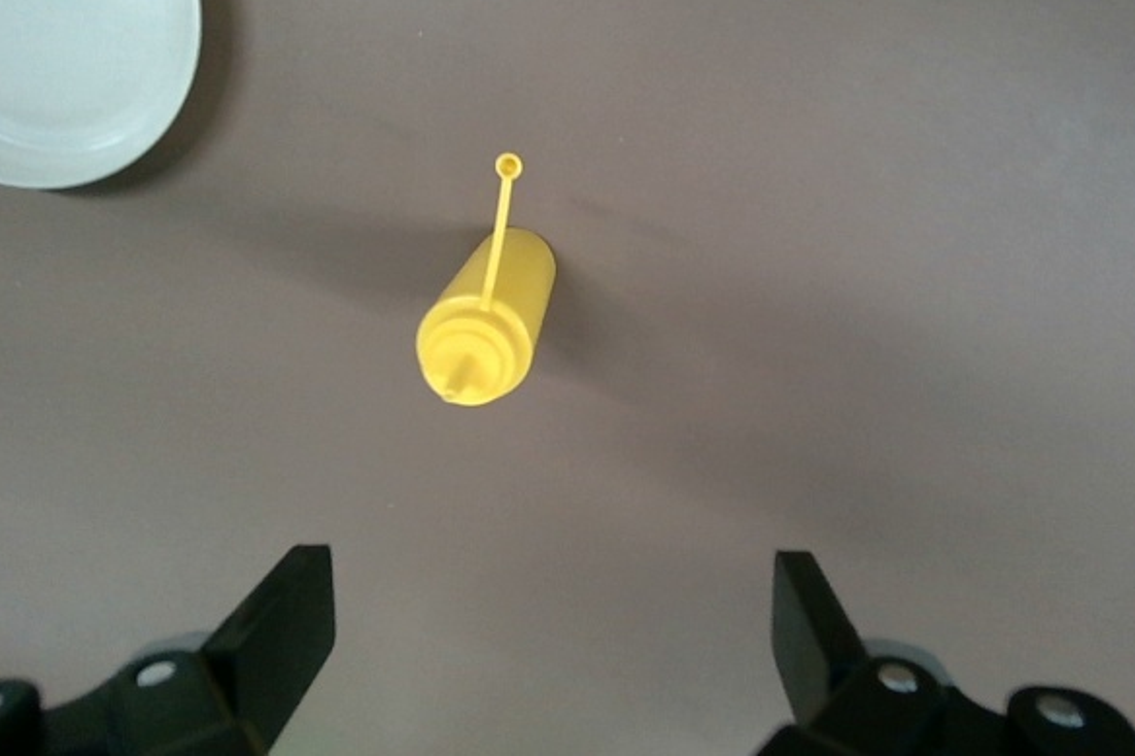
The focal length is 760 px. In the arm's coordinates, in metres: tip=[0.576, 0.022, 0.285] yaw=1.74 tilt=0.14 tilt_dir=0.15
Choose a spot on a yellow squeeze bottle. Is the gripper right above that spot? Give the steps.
Yellow squeeze bottle: pixel (477, 339)
Going straight down, the gripper lands at: (586, 269)
Offset right in the image ≈ -0.039 m
Offset up in the image ≈ 0.008 m, after correcting for the viewing angle (in raw pixels, the point is below the landing spot)
Image right, in the arm's axes = (cos(yaw), sin(yaw)) = (cos(1.74), sin(1.74)) = (-0.168, 0.986)
Image up, in the arm's axes = (-sin(yaw), cos(yaw)) = (-0.986, -0.168)
Move = offset right · image right + offset up · image up = -0.039 · (-0.168, 0.986) + 0.008 · (-0.986, -0.168) = (-0.001, -0.040) m
Target = tip + move = (0.576, 0.022) + (-0.001, -0.040) = (0.575, -0.018) m
Distance to move = √((-0.001)² + (-0.040)²) = 0.040 m
Lined up (within 0.02 m)? 0.040 ≥ 0.02, so no
